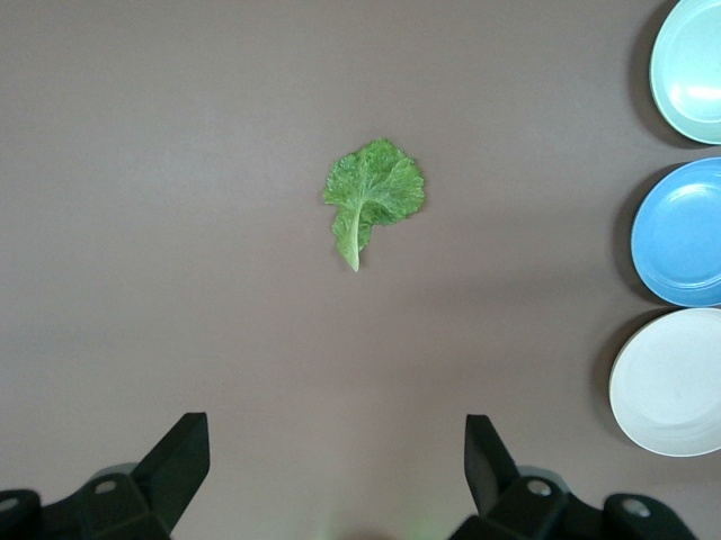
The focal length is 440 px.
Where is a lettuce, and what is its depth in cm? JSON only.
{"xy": [372, 197], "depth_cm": 57.0}
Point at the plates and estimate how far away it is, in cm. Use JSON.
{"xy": [670, 384], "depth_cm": 62.3}
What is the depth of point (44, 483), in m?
0.692
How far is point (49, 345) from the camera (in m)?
0.644
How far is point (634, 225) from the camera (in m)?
0.570
